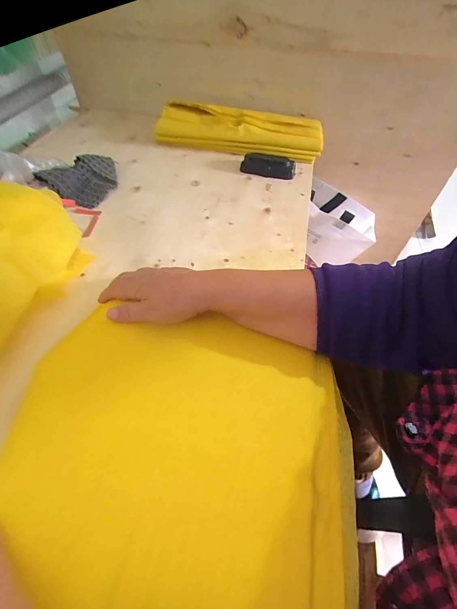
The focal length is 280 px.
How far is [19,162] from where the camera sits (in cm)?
48.9

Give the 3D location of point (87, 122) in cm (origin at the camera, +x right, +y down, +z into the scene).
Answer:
(-38.5, -49.8, 77.3)

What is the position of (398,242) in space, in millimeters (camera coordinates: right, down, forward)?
(556, -202, 928)

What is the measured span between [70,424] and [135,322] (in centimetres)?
11.2

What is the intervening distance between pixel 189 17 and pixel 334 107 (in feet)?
1.227

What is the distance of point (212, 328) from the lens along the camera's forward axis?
30.8cm

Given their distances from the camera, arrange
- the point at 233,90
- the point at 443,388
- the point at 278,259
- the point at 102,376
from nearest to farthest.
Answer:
the point at 102,376
the point at 443,388
the point at 278,259
the point at 233,90

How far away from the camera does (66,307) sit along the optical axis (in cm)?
36.0

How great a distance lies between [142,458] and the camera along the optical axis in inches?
9.04

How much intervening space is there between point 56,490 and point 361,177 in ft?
2.939

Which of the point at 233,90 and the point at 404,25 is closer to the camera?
the point at 404,25

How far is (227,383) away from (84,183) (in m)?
0.482

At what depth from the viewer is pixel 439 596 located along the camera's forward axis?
19.9 centimetres

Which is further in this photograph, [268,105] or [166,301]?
[268,105]

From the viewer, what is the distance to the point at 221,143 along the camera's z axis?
2.072 feet

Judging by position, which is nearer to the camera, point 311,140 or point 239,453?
point 239,453

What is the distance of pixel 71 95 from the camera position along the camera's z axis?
79.4 cm

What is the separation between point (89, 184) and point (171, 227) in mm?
202

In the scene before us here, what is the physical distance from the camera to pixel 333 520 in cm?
21.0

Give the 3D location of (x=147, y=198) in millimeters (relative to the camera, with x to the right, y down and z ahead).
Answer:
(-151, -198, 529)

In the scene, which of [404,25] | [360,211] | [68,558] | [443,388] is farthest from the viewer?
[360,211]

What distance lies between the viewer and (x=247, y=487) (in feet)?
0.728

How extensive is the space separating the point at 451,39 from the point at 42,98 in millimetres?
1046
